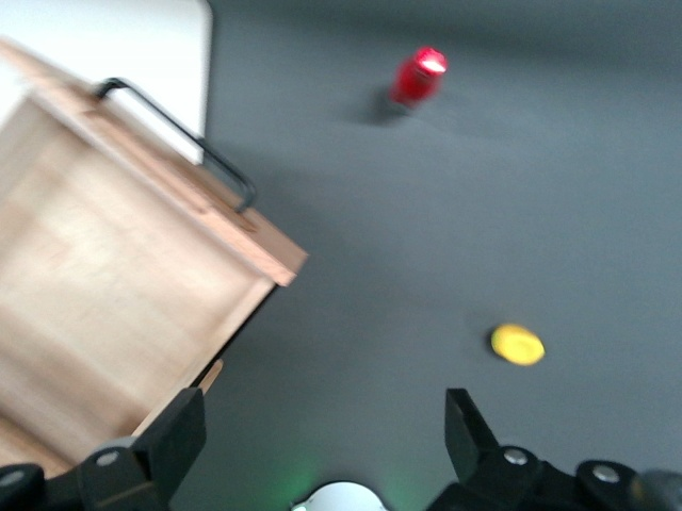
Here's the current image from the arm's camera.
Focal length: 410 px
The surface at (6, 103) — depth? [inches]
13.9 in
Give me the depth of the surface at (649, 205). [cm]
64.9 cm
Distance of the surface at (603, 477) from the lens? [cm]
8.6 cm
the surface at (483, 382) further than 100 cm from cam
Nope
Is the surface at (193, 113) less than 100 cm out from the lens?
Yep
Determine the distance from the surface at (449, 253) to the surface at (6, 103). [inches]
22.3 in
